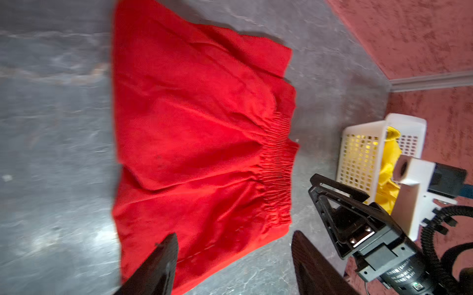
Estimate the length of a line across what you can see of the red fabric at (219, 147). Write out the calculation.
Physical size ~ 26.0 cm
Endpoints: (117, 147), (297, 147)
Size in the image = 297 - 117 = 180 px
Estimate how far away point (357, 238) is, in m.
0.187
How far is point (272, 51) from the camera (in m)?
0.276
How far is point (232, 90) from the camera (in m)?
0.214
